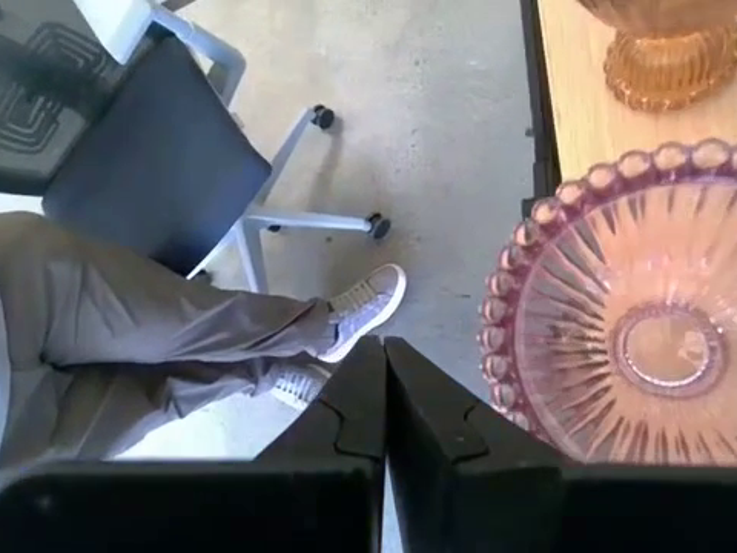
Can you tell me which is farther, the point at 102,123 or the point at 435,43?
the point at 435,43

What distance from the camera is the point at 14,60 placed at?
36.61 inches

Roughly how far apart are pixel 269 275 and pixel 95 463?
1455 millimetres

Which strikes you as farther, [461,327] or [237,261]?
[237,261]

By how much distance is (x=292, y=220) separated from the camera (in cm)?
130.8

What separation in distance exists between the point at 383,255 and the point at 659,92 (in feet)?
3.77

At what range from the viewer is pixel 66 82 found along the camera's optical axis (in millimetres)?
1012

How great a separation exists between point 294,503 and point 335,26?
1.68 meters

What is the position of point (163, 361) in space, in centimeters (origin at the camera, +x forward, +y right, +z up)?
(85.0, -35.9, -14.9)

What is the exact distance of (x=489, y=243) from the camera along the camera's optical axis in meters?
1.19

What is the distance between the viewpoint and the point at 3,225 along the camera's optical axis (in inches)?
23.72

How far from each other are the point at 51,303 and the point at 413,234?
0.85 meters

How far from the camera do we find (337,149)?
1437 millimetres

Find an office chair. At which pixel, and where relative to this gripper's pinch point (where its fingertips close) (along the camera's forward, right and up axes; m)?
[142,169], offset (0.906, -0.479, 0.242)

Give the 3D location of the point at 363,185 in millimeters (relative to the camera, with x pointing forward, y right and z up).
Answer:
(1376, -17, 252)

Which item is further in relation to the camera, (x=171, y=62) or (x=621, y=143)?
(x=171, y=62)

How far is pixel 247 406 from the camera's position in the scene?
1.34 metres

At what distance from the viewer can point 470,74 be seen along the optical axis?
4.219 ft
